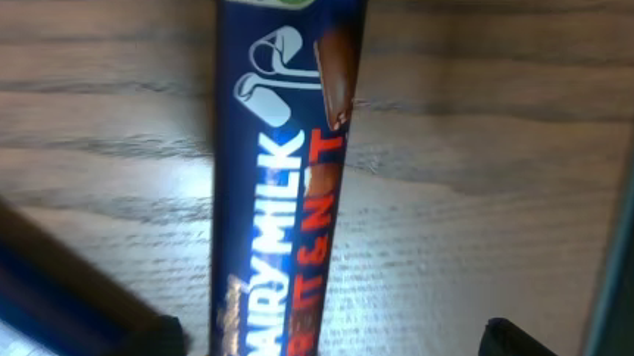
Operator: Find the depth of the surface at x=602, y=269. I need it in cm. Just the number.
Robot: 14
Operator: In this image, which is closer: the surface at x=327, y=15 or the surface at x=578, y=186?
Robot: surface at x=327, y=15
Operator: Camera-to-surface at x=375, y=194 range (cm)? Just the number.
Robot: 13
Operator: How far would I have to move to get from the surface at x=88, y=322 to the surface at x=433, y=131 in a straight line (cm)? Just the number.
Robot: 11
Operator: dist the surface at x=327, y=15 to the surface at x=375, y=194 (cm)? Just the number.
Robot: 5
